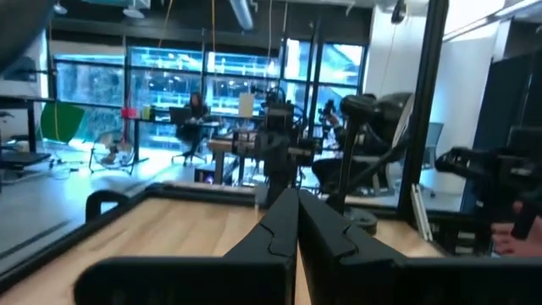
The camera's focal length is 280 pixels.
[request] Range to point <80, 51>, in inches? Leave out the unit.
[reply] 174.5
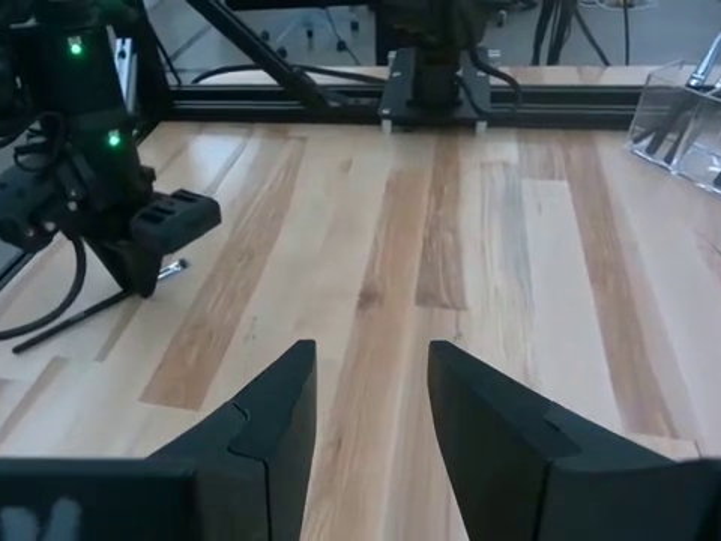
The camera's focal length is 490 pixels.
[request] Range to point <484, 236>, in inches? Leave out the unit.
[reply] 17.0
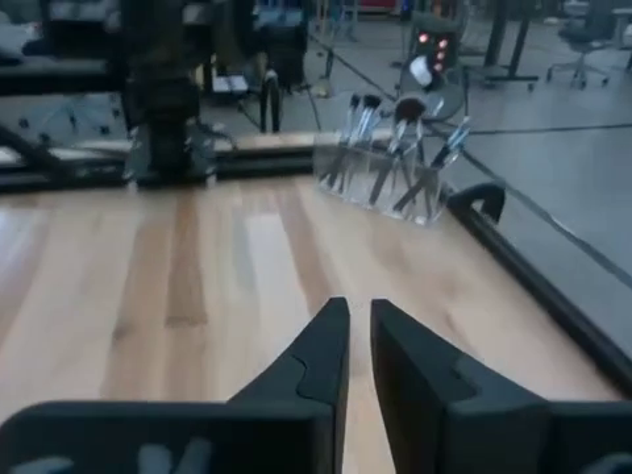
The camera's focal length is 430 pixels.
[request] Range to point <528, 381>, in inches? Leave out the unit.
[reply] 13.6
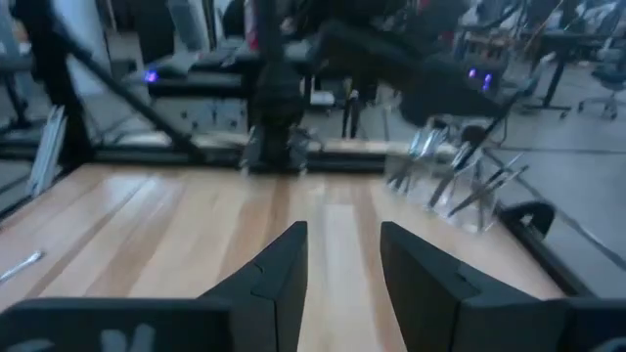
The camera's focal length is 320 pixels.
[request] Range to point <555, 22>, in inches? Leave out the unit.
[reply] 150.4
